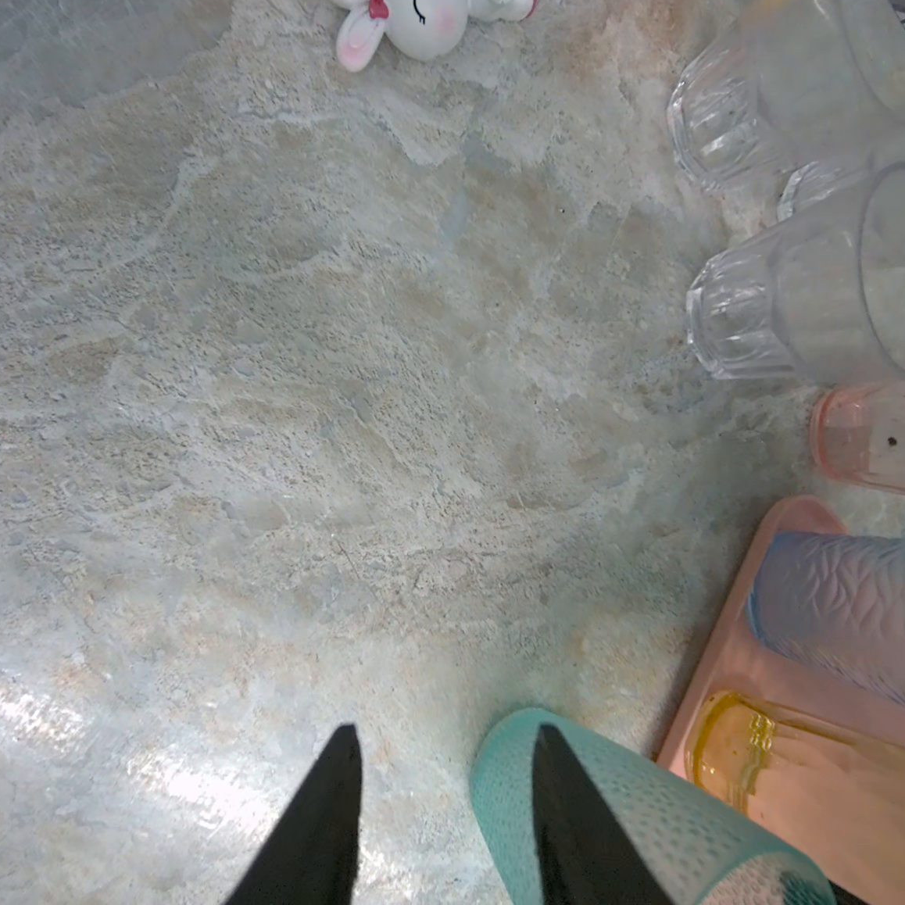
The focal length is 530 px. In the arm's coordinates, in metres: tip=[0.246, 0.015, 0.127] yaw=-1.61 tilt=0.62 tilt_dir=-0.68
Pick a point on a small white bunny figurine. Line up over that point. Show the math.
Small white bunny figurine: pixel (413, 4)
Spot straight below the gripper: (317, 593)
Gap right in the picture ≈ 0.029 m
Gap up in the picture ≈ 0.206 m
Picture right, in the arm's axes = (cos(yaw), sin(yaw)) = (cos(-1.61), sin(-1.61)) = (-0.039, -0.999)
Picture up, in the arm's axes = (-sin(yaw), cos(yaw)) = (0.999, -0.039)
Move = gap right × picture right + gap up × picture up = 0.029 × (-0.039, -0.999) + 0.206 × (0.999, -0.039) = (0.205, -0.037) m
New position = tip + move = (0.246, 0.015) + (0.205, -0.037) = (0.451, -0.022) m
Length of the move = √(0.205² + (-0.037)²) = 0.208 m
Lined up already (within 0.02 m)? 0.208 ≥ 0.02, so no
